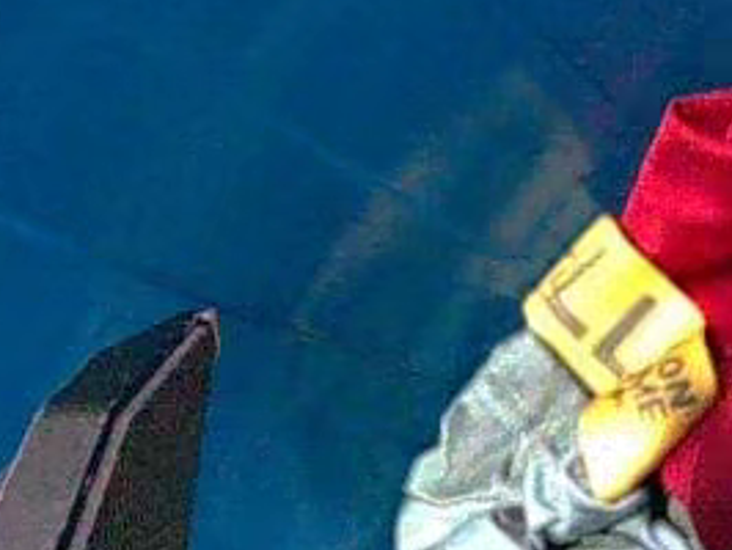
How far away from the viewer does the yellow tag @ (x=609, y=312) sit? Use inches. Estimated at 9.8 in.
Find the true width of the yellow tag @ (x=609, y=312). Use inches. That'd be about 1.2 in.
